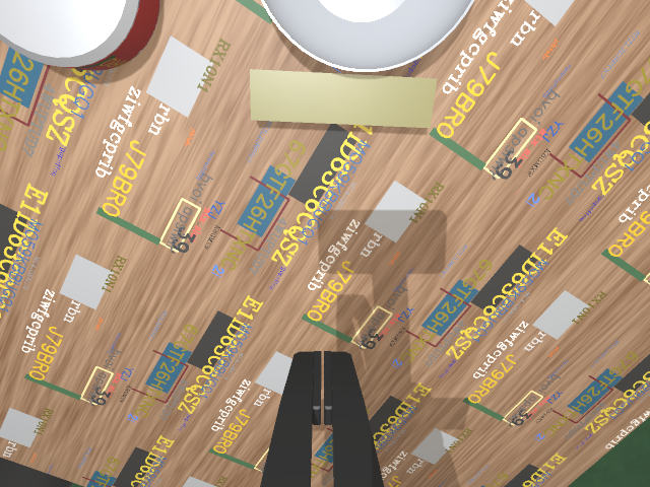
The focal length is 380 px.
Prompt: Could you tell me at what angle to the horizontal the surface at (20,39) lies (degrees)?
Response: 1

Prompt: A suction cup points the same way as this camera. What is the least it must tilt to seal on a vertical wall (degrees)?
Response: 69

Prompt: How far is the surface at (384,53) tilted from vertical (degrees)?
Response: 43

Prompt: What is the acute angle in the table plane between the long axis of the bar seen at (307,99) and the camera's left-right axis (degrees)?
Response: 3

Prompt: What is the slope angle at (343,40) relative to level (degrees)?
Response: 38

